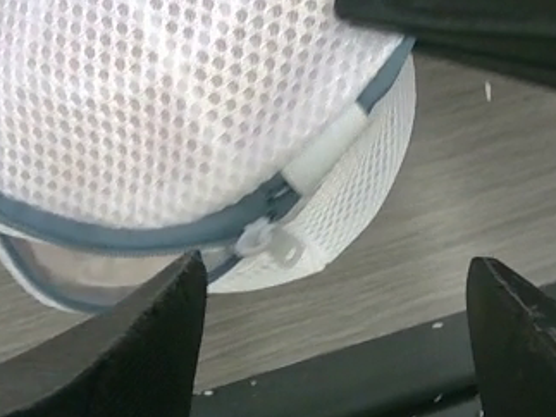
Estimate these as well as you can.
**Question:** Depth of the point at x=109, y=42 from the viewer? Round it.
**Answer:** Somewhere near 17 cm.

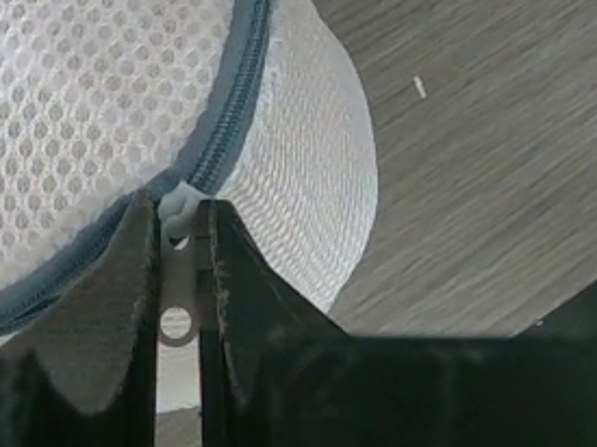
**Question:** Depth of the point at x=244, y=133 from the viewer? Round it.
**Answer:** Somewhere near 16 cm.

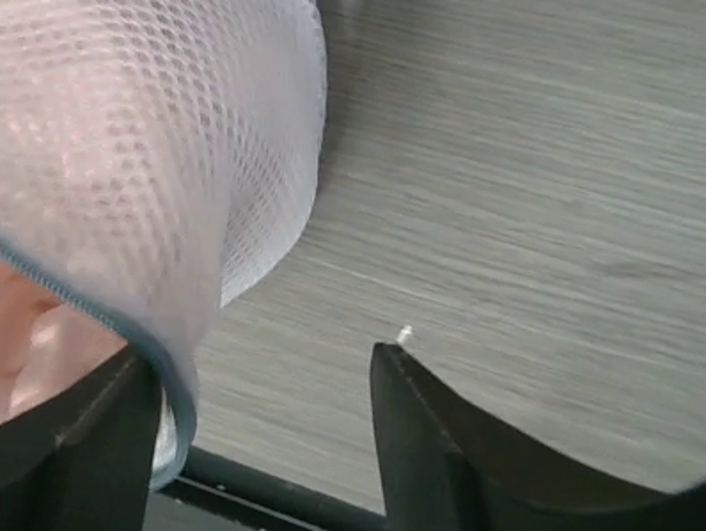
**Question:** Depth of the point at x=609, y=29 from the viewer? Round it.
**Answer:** Somewhere near 22 cm.

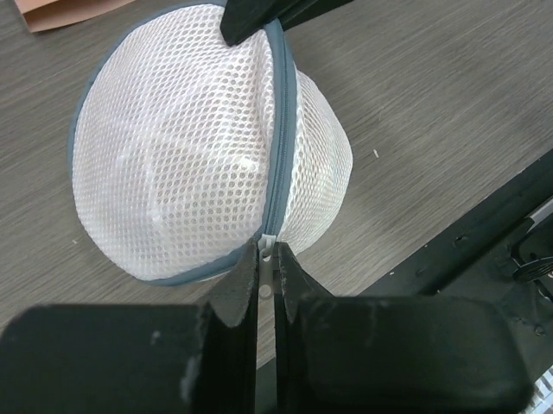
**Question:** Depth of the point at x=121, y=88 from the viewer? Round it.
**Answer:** Somewhere near 19 cm.

